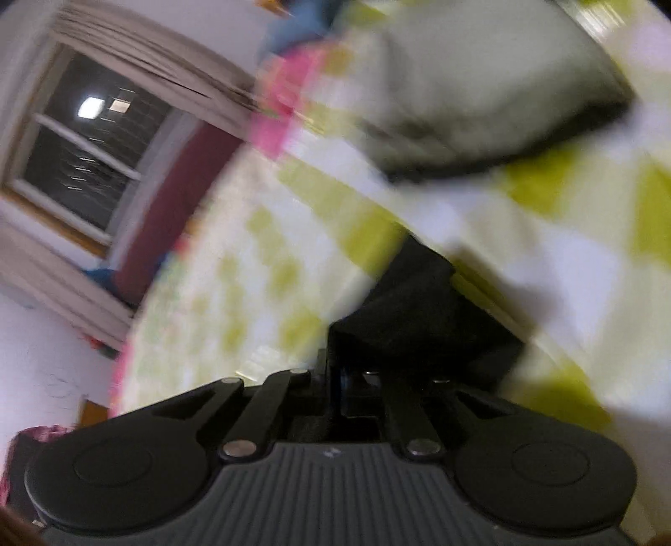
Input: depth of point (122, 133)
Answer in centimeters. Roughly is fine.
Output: 173 cm, roughly.
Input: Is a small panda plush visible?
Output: no
